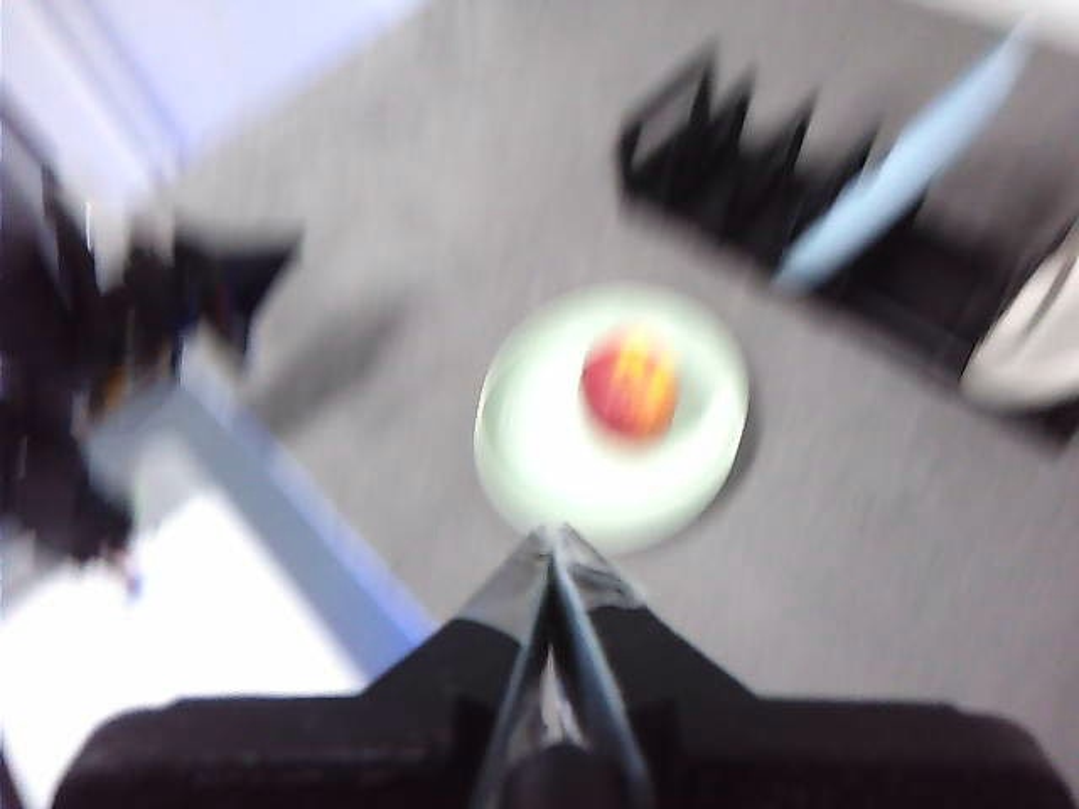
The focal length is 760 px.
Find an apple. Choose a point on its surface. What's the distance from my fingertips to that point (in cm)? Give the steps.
Where the fingertips would meet: at (552, 548), depth ≈ 13.4 cm
Apple: at (633, 381), depth ≈ 51.8 cm
Ahead = object depth - fingertip depth = 51.8 - 13.4 = 38.4 cm
Right of the fingertips ≈ 5.5 cm
Down from the fingertips ≈ -4.0 cm
Total distance = √(ahead² + right² + down²) = √(38.4² + 5.5² + (-4.0)²) = 39.0 cm
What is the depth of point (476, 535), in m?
0.552
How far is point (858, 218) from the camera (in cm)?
48.3
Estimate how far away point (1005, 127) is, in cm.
68.5
